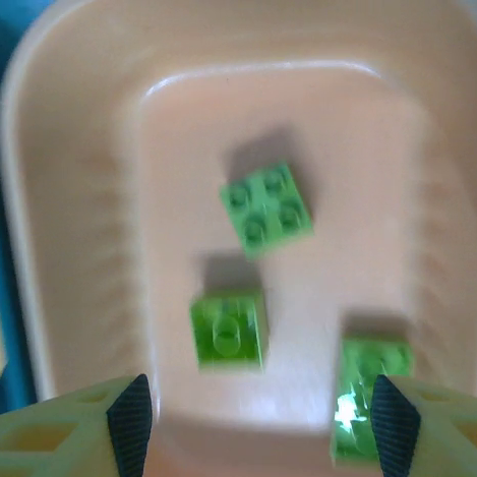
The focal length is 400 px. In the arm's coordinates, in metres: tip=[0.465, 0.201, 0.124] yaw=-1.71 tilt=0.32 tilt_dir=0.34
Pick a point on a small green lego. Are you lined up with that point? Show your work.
Small green lego: pixel (266, 209)
Going straight down, the gripper lands at: (293, 281)
Offset right in the picture ~ -0.010 m
Offset up in the picture ~ 0.037 m
Picture right, in the arm's axes = (cos(yaw), sin(yaw)) = (cos(-1.71), sin(-1.71)) = (-0.139, -0.990)
Picture up, in the arm's axes = (-sin(yaw), cos(yaw)) = (0.990, -0.139)
Move = offset right * picture right + offset up * picture up = -0.010 * (-0.139, -0.990) + 0.037 * (0.990, -0.139) = (0.038, 0.005) m
New position = tip + move = (0.465, 0.201) + (0.038, 0.005) = (0.503, 0.206) m
Length of the move = sqrt(0.038**2 + 0.005**2) = 0.038 m
Lined up (within 0.02 m)? 0.038 >= 0.02, so no
